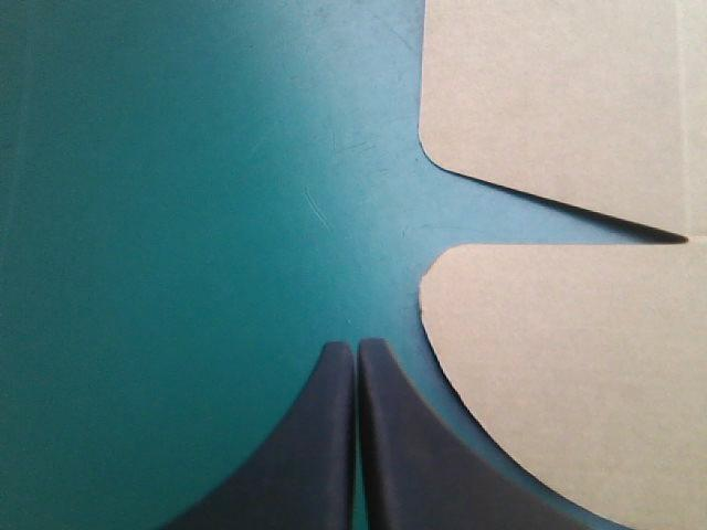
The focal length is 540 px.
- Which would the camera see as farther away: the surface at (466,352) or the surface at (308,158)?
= surface at (308,158)
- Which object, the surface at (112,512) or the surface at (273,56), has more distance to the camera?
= surface at (273,56)
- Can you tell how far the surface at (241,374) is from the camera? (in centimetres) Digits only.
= 20.4
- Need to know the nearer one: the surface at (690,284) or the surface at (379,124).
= surface at (690,284)
